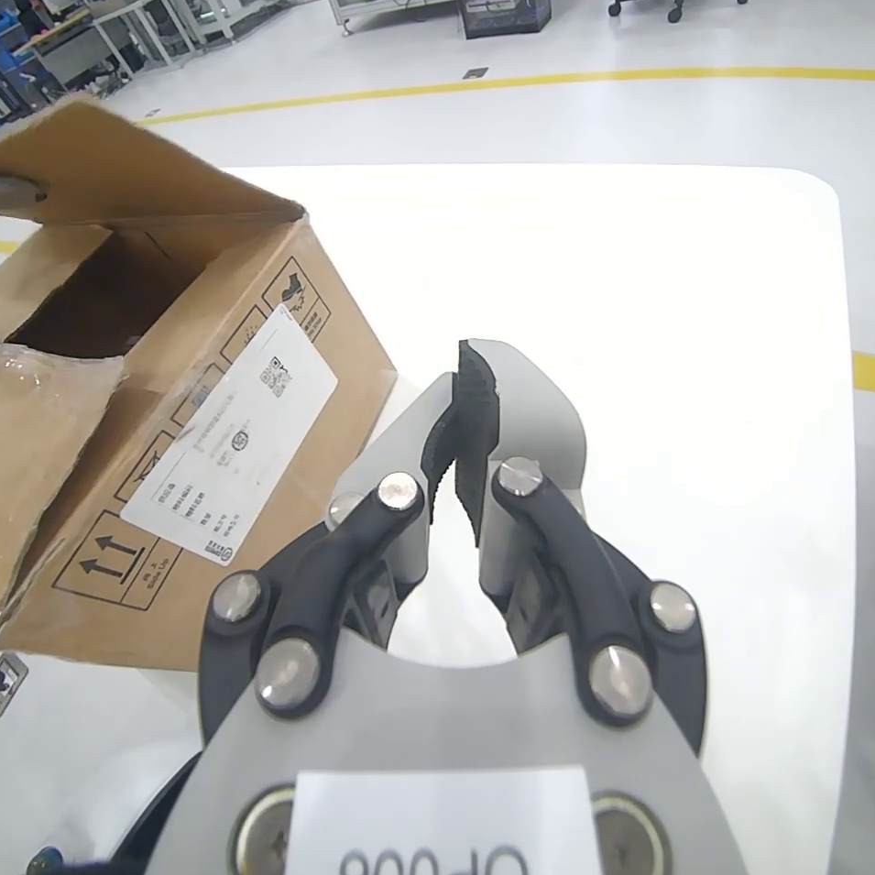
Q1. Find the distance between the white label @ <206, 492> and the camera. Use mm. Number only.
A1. 218

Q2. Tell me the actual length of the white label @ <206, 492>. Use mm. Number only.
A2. 124

